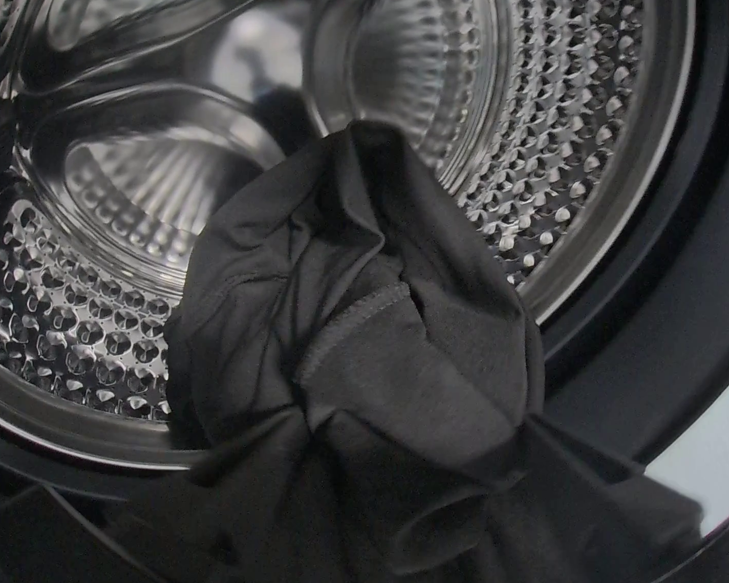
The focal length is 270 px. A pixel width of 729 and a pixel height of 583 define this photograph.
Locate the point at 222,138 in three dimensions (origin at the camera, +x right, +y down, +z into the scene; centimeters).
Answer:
(-11.8, -12.0, 18.5)

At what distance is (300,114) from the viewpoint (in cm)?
18.5

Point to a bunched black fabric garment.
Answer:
[361, 367]

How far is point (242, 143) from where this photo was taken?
7.51 inches

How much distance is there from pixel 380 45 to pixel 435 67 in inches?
2.56

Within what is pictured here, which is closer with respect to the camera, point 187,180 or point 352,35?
point 352,35

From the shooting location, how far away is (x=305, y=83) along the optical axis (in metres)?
0.17

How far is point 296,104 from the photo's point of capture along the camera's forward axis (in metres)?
0.18

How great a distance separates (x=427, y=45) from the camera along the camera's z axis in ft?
0.61

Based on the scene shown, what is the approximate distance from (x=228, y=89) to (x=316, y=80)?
6.8cm

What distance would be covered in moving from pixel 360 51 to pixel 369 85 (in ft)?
0.10

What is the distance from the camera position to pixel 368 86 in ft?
0.63

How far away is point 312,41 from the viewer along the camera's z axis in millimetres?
148

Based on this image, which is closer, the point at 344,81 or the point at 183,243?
the point at 344,81

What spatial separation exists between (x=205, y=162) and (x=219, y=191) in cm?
2.9

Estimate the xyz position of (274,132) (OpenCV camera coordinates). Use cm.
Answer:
(-7.6, -12.6, 19.1)

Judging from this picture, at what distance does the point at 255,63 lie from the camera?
15.1 cm

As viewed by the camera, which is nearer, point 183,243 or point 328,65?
point 328,65
